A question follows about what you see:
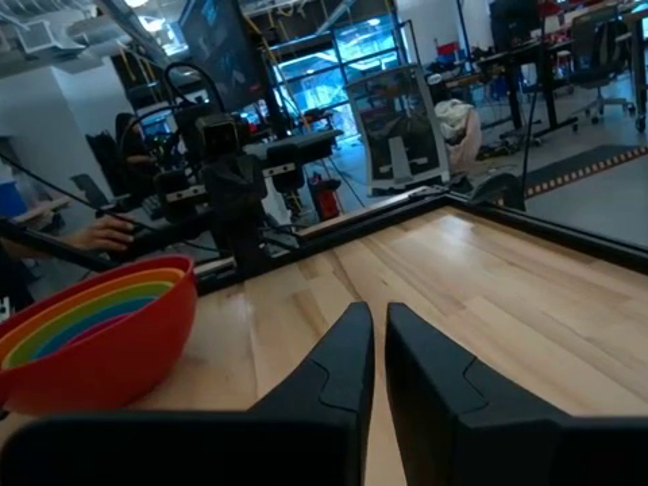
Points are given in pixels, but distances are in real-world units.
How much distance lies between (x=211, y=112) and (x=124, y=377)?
0.374 meters

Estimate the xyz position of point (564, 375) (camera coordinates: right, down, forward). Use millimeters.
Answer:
(178, 98, 317)

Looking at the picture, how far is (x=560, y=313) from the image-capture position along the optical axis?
387 mm

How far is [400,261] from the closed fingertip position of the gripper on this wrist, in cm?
51.7

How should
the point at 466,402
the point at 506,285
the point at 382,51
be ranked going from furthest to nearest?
the point at 382,51 > the point at 506,285 > the point at 466,402

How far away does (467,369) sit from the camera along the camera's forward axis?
2.76 inches

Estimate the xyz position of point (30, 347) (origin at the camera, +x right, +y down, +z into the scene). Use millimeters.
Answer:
(-348, 124, 522)

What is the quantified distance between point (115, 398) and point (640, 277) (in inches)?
20.66

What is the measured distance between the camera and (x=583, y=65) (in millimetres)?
3927

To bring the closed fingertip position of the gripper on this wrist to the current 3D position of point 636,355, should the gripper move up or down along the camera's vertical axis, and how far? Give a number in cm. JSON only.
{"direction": "down", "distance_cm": 6.4}

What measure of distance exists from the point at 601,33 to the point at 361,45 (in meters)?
2.338

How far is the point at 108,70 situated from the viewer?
4968mm

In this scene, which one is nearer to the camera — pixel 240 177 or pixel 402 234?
pixel 240 177

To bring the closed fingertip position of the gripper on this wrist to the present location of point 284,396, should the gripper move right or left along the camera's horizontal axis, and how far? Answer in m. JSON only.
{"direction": "left", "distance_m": 0.019}

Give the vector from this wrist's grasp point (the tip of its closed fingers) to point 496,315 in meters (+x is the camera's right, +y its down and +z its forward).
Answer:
(0.153, 0.051, 0.308)

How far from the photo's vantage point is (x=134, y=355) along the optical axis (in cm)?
43.3

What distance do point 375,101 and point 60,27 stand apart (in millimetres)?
3510

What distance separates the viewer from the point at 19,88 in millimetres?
4594

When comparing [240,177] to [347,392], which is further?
[240,177]

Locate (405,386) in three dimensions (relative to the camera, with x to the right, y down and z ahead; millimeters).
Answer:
(16, 28, 85)

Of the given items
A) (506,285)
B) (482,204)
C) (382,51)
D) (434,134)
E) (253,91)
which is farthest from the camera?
(382,51)

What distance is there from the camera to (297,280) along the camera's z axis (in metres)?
0.673

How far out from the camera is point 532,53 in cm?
413.3

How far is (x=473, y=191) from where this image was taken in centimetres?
72.2

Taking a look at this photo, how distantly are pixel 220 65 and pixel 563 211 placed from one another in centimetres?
208.8

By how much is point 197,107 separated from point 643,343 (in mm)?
573

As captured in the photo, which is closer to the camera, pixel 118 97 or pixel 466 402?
pixel 466 402
